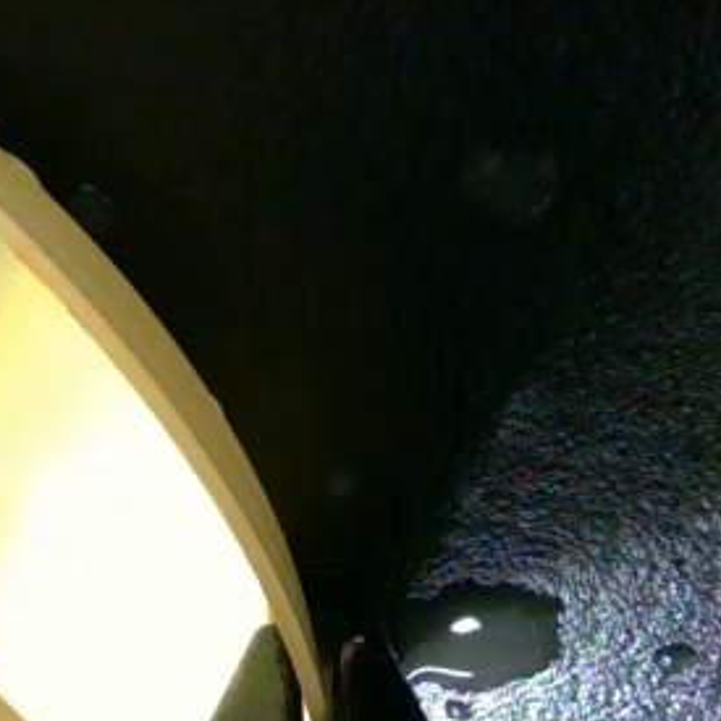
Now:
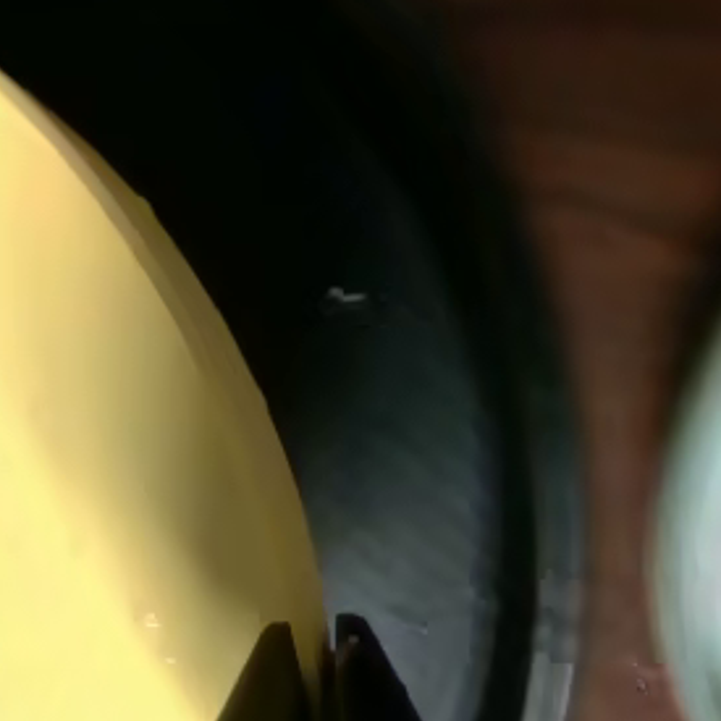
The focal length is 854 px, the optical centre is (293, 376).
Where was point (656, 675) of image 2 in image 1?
out of view
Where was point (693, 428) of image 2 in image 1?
out of view
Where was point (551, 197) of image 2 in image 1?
out of view
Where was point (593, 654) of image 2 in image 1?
out of view
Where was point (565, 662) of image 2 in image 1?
out of view
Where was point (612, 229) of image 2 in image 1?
out of view
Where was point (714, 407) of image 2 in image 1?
out of view
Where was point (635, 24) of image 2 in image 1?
out of view
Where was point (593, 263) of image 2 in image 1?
out of view
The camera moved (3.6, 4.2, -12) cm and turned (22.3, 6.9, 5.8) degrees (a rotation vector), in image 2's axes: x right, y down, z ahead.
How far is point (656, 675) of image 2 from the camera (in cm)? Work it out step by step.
Match in image 1: out of view, so can't triangulate
Estimated depth ≈ 19.1 cm
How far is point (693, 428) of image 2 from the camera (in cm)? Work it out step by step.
Match in image 1: out of view, so can't triangulate
Estimated depth ≈ 18.4 cm
